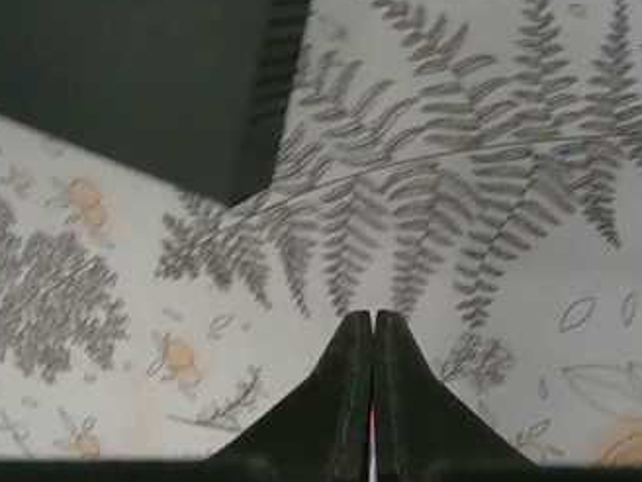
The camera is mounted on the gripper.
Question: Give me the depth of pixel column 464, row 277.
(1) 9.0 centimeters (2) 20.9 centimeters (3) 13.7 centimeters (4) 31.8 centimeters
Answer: 2

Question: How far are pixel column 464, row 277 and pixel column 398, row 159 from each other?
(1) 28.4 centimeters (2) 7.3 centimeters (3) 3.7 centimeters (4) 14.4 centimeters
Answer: 3

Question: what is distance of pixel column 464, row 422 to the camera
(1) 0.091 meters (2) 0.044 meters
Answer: 1

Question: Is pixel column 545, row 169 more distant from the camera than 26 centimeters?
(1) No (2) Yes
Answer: 1

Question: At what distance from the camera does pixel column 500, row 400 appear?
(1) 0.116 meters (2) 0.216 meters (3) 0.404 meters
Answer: 2

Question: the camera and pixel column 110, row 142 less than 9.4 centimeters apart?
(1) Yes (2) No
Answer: 2

